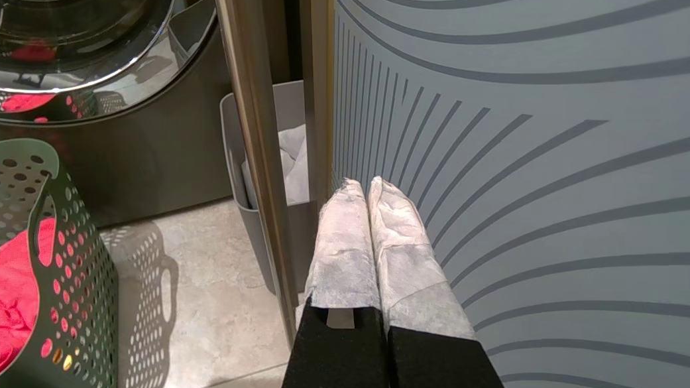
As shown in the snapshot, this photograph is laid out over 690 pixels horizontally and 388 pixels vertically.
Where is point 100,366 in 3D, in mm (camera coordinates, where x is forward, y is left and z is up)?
(617, 367, -258)

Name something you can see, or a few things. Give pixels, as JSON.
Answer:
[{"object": "striped sliding panel", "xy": [534, 170]}]

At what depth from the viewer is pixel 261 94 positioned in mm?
263

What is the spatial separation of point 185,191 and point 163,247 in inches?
4.86

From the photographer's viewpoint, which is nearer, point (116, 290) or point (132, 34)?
point (132, 34)

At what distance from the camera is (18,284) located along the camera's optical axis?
622 mm

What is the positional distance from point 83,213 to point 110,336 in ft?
0.684

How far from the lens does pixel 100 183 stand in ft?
2.540

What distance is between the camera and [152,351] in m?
0.728

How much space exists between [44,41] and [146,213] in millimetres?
376

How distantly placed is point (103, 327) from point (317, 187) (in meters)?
0.504

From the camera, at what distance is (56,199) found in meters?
0.555

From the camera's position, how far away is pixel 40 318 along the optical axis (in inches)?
18.54

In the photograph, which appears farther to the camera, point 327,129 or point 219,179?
point 219,179

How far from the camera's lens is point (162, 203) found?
2.817 feet

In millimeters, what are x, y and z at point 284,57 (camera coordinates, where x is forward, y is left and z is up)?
(742, 105, 234)

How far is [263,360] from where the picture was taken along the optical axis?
0.731 meters

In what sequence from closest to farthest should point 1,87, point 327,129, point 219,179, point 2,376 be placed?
point 327,129, point 2,376, point 1,87, point 219,179
